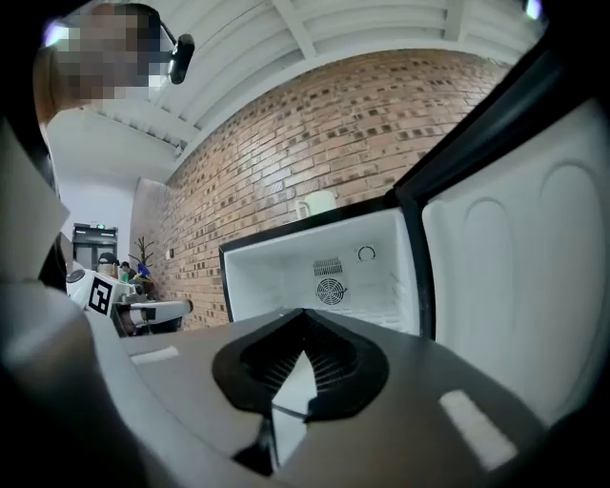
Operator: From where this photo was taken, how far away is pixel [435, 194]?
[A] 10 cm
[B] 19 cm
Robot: A
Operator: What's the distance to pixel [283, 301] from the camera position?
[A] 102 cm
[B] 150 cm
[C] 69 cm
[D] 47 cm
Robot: D
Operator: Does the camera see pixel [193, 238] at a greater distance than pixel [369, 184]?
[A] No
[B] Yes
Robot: B
